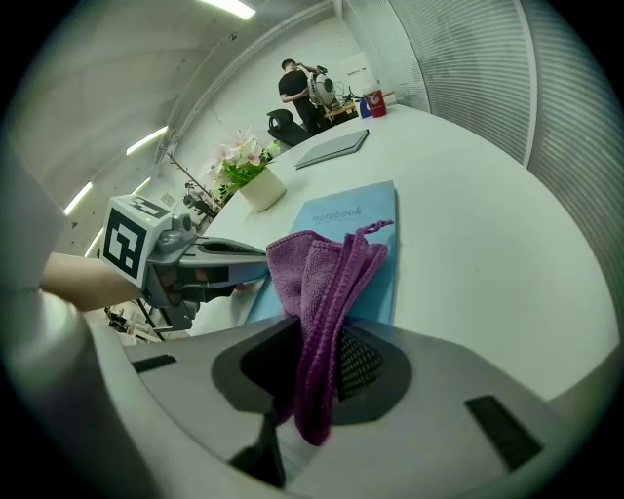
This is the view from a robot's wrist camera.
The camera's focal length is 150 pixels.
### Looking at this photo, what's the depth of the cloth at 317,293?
9.9 cm

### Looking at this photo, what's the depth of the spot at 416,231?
12.7 cm

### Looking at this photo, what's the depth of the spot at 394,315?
9.6 cm

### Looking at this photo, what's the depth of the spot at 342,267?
10.4 cm

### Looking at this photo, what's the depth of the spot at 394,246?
12.5 cm

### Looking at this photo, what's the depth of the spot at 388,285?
10.9 cm

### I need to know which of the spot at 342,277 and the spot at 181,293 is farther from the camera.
the spot at 181,293

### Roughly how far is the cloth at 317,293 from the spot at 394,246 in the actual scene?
8.3 cm

